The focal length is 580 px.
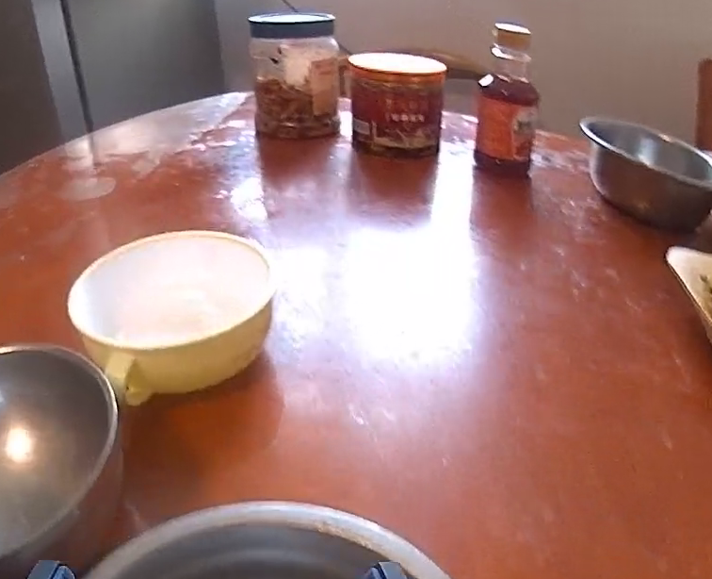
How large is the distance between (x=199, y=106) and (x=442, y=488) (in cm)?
67.4

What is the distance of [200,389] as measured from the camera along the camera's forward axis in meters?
0.298

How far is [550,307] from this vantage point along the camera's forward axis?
385 mm

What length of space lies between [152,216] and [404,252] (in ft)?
0.700

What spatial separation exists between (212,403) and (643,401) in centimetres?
25.0

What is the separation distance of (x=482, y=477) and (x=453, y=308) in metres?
0.136

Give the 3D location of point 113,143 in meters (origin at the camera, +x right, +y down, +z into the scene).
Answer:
(-0.278, -0.186, 0.644)

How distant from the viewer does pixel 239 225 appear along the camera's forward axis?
1.502 ft

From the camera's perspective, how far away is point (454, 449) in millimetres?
275

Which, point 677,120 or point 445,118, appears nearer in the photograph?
point 445,118

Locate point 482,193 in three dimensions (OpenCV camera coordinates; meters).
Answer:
(0.121, -0.092, 0.537)

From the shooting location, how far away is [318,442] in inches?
10.72

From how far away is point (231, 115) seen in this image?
2.395 feet

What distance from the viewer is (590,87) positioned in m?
1.285

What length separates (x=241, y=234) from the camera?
44.5 centimetres

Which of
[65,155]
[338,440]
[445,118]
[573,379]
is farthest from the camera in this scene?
[445,118]

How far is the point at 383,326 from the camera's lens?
354 mm

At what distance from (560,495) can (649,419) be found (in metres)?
0.090

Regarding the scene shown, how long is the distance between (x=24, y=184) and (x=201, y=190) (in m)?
0.216

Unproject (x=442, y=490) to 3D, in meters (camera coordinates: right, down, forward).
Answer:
(0.042, 0.089, 0.254)

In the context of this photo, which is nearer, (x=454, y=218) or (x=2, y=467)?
(x=2, y=467)

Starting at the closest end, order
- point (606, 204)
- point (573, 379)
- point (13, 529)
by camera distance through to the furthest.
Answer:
point (13, 529) → point (573, 379) → point (606, 204)

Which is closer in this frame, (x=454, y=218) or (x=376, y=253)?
(x=376, y=253)
